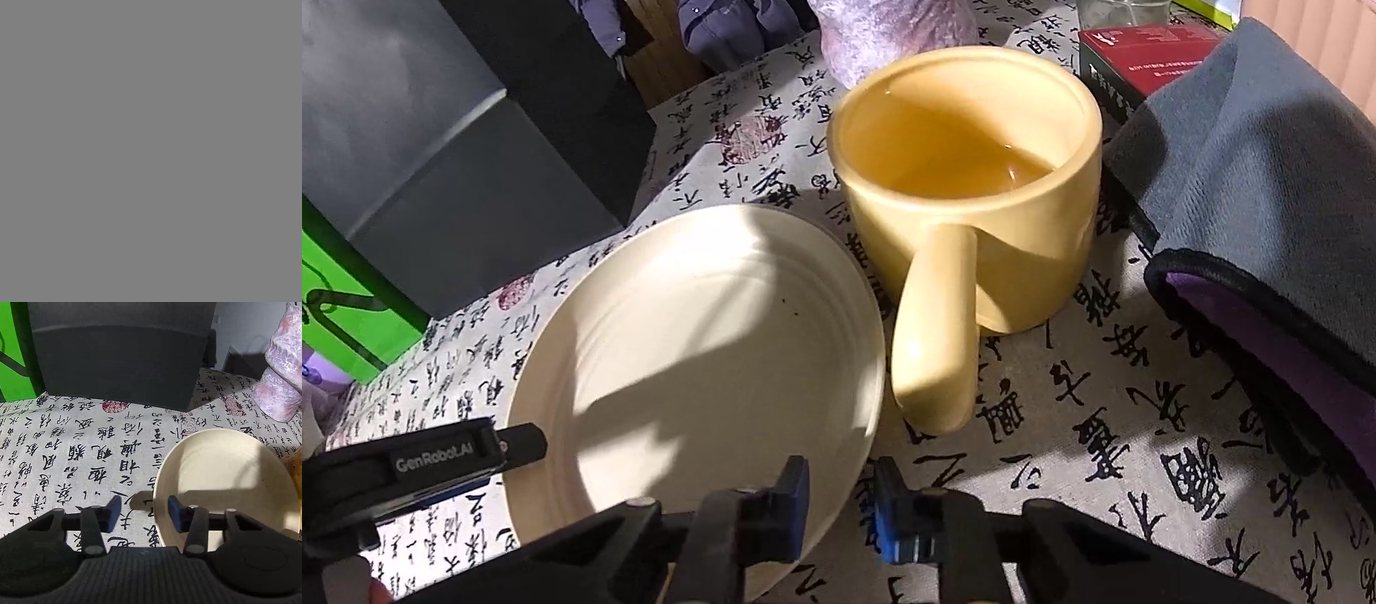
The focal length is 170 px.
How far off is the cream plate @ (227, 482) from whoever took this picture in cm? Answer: ~20.8 centimeters
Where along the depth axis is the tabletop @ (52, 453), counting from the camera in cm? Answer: ~21.1 centimeters
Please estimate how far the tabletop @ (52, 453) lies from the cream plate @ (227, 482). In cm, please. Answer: ~23.6 centimeters
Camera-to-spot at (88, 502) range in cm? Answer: ~18.1 centimeters
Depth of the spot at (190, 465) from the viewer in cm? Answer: ~21.5 centimeters
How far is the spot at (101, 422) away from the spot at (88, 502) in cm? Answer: ~12.0 centimeters
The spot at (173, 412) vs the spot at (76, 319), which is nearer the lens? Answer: the spot at (76, 319)
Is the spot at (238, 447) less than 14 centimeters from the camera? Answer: no
